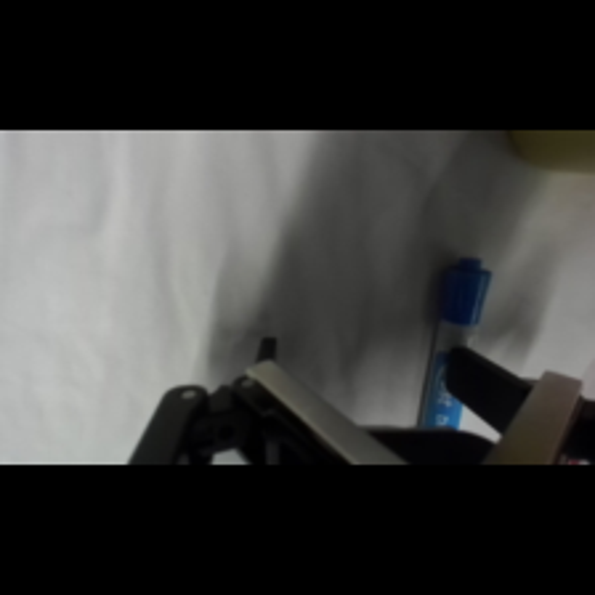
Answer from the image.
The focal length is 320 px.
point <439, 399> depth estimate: 5.7 in.
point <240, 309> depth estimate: 6.3 in.
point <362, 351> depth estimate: 6.5 in.
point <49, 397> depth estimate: 6.9 in.
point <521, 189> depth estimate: 5.6 in.
